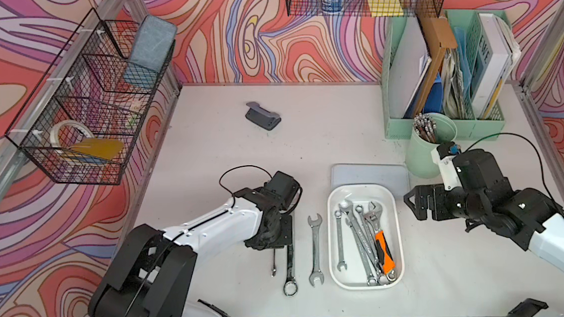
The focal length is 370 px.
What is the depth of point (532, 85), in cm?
123.8
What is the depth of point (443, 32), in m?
0.868
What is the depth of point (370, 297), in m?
0.818
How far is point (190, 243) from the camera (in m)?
0.477
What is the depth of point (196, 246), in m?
0.480
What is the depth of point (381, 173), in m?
0.985
